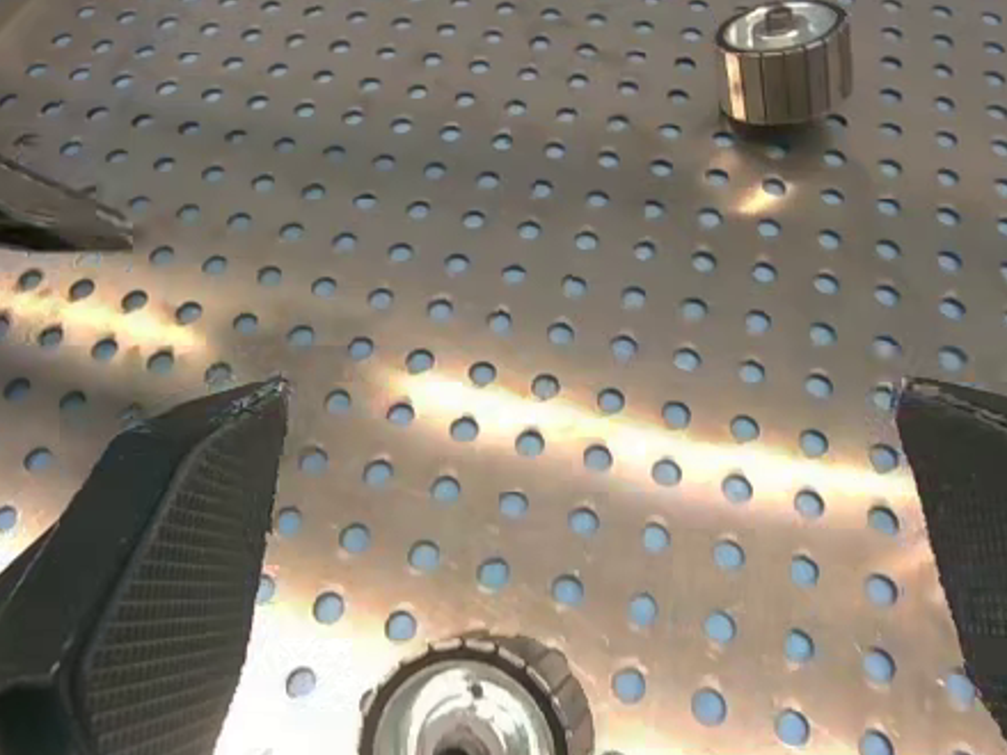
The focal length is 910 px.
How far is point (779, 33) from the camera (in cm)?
25.8
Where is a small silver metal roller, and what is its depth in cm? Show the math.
Pixel: (786, 46)
Opposite edges: (721, 67), (849, 58)
Size in the image = √((849 − 721)² + (67 − 58)²) = 128 px
True size ≈ 3.5 cm
Depth = focal length × true size ÷ size in the image = 910 × 3.5 ÷ 128 = 24.9 cm
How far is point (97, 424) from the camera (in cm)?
22.9
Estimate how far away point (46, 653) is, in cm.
5.7
